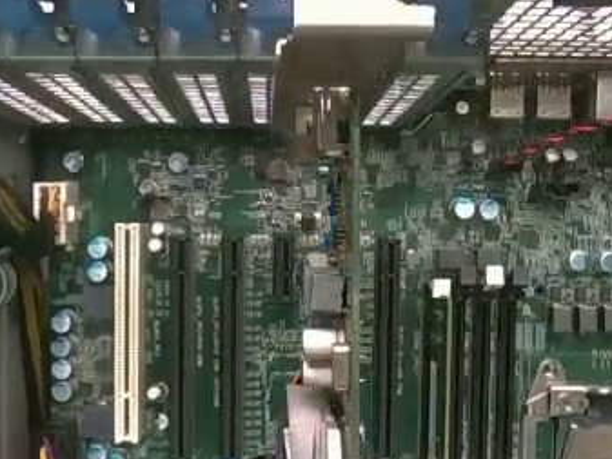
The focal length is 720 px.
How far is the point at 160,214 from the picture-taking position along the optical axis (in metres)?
0.29

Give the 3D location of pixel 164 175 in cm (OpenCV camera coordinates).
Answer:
(-5.7, -2.2, 28.8)

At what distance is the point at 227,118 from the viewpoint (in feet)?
0.87

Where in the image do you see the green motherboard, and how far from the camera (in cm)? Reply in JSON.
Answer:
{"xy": [236, 187], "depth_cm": 28.9}

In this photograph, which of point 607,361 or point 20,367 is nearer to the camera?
point 20,367

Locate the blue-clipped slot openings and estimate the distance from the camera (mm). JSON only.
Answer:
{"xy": [91, 15], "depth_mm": 169}

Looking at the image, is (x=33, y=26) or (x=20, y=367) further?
(x=20, y=367)

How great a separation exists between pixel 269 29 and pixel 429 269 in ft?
0.48

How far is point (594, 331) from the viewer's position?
29.4cm

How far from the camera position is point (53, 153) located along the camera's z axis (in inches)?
11.29

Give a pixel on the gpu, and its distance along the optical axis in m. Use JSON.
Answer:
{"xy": [311, 450], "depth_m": 0.141}

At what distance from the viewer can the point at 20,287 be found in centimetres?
26.6

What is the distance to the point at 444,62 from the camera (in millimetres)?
186

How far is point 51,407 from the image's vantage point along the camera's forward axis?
0.920ft

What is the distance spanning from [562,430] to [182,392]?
0.507 feet

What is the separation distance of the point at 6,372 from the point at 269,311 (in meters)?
0.10

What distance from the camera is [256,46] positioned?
0.18 metres

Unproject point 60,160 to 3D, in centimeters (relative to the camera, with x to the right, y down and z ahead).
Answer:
(-9.9, -2.8, 28.7)

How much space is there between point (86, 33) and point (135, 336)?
130mm
